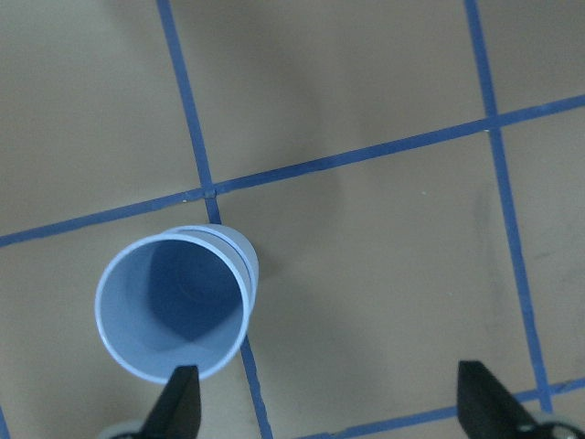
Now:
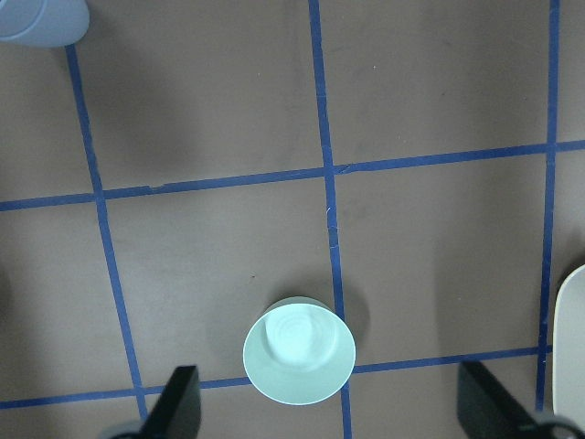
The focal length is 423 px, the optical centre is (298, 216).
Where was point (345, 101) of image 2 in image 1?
[558, 311]
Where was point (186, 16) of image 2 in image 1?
[363, 242]
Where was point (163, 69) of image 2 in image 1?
[339, 303]
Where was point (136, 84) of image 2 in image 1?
[310, 322]
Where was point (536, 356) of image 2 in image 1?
out of view
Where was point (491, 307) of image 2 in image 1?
out of view
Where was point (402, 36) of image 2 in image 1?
out of view
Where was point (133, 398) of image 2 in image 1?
out of view
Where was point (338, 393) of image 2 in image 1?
out of view
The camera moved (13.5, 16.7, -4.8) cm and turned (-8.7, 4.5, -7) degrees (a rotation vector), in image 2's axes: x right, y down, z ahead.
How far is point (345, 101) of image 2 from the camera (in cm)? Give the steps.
Same point in image 1: (558, 311)
Lens distortion: small
With the camera's turn undone = (558, 311) rotated by (8.7, -4.5, 7) degrees = (500, 270)
Parallax in y = 270 − 101 = 169 px
Pixels from centre = 270 − 216 = 54 px
Depth = (focal length × move down − pixels from centre × move ahead) / parallax = (423 × 16.7 − 54 × (-4.8)) / 169 = (7064.1 − (-259.2)) / 169 = 7323.3 / 169 = 43.3 cm
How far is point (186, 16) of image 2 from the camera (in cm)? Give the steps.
Same point in image 1: (363, 242)
Lens distortion: small
With the camera's turn undone = (363, 242) rotated by (8.7, -4.5, 7) degrees = (330, 183)
Parallax in y = 183 − 16 = 167 px
Pixels from centre = 183 − 216 = -33 px
Depth = (focal length × move down − pixels from centre × move ahead) / parallax = (423 × 16.7 − (-33) × (-4.8)) / 167 = (7064.1 − 158.4) / 167 = 6905.7 / 167 = 41.4 cm
